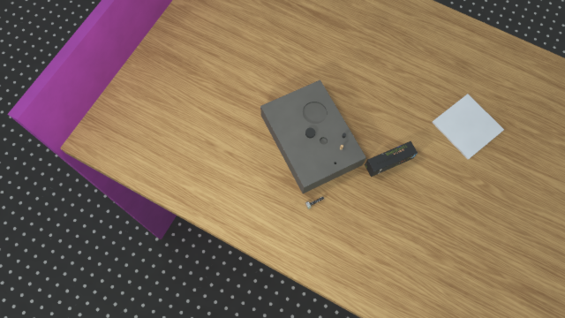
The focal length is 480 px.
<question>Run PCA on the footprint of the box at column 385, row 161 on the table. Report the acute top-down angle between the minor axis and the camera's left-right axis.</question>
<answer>63°</answer>
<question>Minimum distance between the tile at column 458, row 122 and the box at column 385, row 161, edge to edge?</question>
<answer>8 centimetres</answer>
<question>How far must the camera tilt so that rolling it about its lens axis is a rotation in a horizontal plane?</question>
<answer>20°</answer>
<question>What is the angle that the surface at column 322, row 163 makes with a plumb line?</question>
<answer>90°</answer>
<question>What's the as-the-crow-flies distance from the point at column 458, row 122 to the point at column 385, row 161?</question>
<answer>19 centimetres</answer>
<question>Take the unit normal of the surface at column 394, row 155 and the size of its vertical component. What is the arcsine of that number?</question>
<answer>90°</answer>
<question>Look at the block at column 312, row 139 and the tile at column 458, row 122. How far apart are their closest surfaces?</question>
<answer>17 centimetres</answer>
